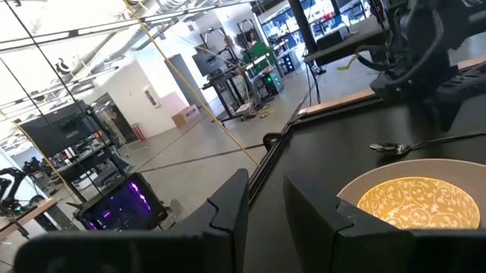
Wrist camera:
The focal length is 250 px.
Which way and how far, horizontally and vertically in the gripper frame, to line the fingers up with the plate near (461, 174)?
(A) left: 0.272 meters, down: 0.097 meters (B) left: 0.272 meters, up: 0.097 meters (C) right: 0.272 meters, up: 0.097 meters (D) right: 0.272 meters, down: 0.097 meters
D
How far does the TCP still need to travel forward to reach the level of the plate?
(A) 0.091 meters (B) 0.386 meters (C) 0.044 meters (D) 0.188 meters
D
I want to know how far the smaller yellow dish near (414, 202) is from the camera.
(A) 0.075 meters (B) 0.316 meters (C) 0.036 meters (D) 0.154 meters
B
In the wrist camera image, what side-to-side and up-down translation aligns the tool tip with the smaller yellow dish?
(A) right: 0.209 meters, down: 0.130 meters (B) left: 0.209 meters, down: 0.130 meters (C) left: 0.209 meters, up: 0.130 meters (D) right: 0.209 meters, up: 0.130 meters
A
